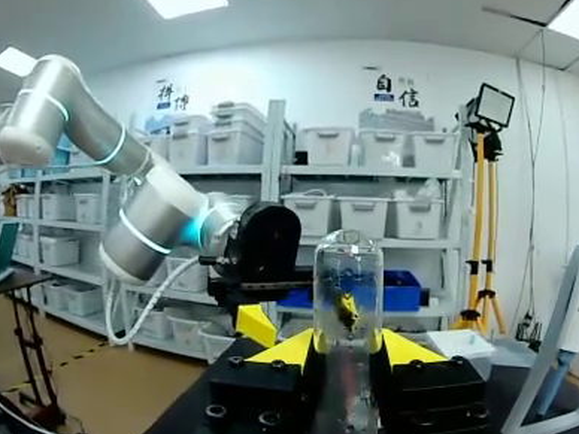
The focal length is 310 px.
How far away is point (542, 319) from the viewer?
1.943m

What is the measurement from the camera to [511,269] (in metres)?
2.035

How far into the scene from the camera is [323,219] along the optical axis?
178.5 cm

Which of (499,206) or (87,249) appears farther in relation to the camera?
(87,249)

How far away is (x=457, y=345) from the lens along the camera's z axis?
1.581 ft

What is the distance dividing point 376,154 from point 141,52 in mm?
2586

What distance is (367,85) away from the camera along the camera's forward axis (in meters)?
2.323

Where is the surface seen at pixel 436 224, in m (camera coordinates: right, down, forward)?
(0.826, 0.042, 1.643)

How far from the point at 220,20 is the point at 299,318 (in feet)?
8.025

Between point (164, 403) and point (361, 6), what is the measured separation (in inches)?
114.40

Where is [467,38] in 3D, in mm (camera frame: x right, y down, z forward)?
(1407, -1523, 2000)

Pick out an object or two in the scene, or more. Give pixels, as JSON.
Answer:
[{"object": "tube", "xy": [346, 316]}]

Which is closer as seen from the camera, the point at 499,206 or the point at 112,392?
the point at 112,392

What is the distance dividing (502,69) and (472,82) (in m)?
0.377

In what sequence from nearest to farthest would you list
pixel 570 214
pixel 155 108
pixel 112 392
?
pixel 112 392
pixel 570 214
pixel 155 108

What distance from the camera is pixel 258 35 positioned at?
7.959ft

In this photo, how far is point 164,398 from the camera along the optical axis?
151.3cm

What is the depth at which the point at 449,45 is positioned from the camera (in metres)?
2.176
